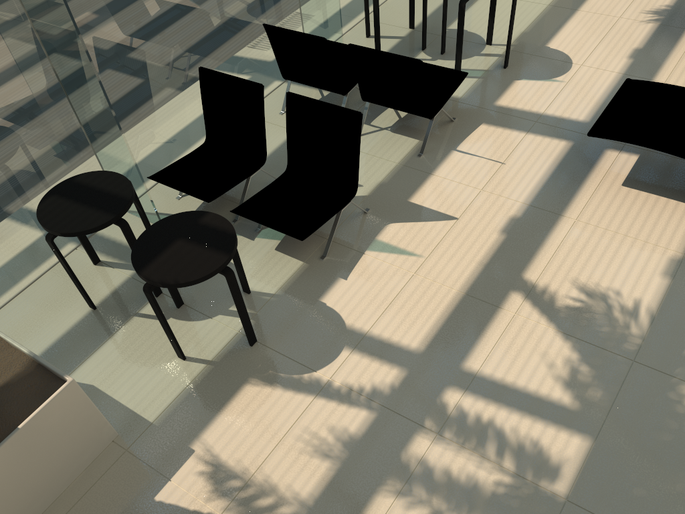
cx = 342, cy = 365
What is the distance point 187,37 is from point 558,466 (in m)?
4.62

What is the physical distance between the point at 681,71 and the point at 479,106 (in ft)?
6.67

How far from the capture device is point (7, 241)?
4462mm

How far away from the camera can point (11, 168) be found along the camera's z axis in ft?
14.0

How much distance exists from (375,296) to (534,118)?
8.71ft

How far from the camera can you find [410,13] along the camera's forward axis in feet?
21.8

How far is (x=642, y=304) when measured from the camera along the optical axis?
161 inches

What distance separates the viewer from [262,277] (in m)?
4.58

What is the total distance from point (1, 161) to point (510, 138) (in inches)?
165

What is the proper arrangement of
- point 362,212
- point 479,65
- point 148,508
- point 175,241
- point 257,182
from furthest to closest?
point 479,65
point 257,182
point 362,212
point 175,241
point 148,508

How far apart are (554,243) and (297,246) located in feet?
6.62

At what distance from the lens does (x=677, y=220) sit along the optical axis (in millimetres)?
4532

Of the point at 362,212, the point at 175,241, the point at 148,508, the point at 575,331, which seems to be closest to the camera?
the point at 148,508

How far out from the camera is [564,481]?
3369 millimetres

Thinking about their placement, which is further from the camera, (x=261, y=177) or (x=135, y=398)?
(x=261, y=177)

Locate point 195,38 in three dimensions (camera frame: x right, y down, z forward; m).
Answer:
(-1.29, -2.88, 5.13)

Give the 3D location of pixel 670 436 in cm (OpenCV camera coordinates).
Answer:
(196, 42, 348)

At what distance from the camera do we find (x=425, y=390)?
12.5 feet

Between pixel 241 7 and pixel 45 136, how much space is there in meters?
2.30

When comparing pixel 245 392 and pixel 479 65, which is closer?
pixel 245 392

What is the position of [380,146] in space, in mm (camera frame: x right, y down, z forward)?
(354, -2047, 5462)

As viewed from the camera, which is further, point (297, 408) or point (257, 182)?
point (257, 182)

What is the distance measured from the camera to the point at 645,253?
14.3ft
